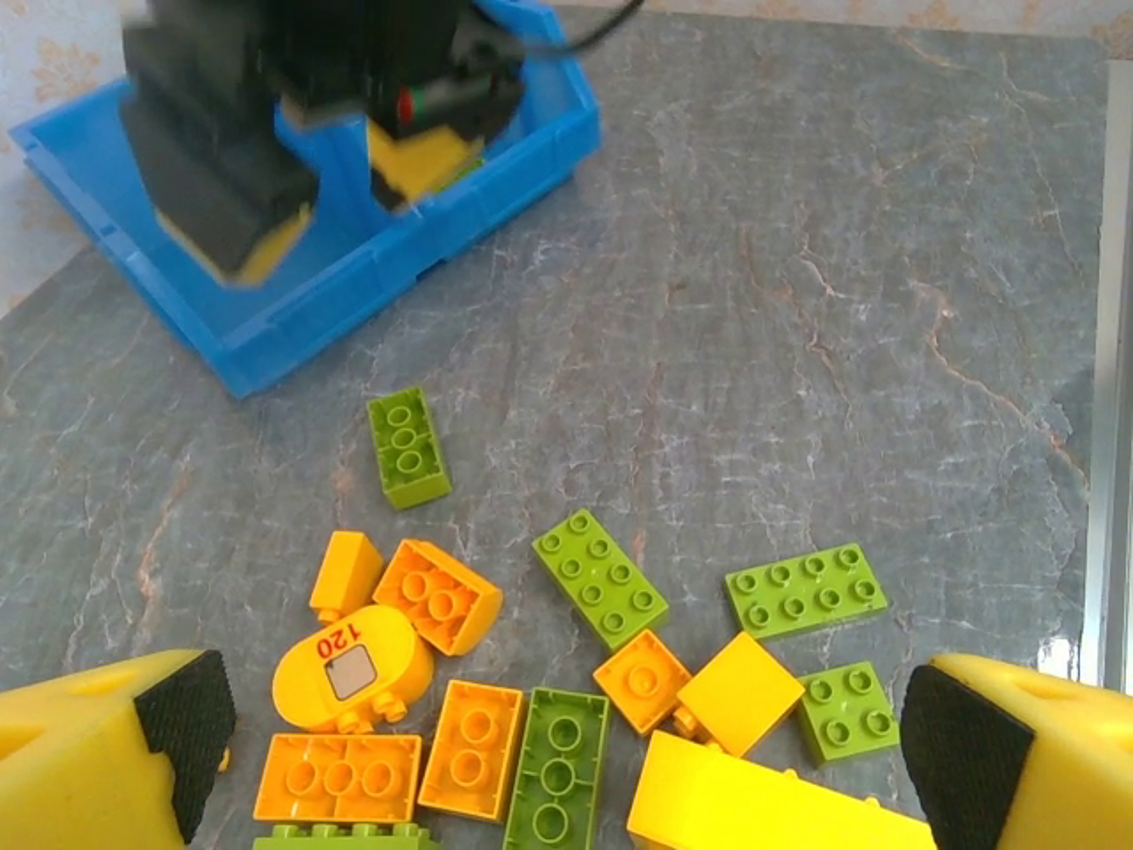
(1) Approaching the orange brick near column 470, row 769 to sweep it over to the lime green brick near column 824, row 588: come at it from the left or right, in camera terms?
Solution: Left
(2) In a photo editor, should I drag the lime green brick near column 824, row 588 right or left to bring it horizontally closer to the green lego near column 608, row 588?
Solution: Left
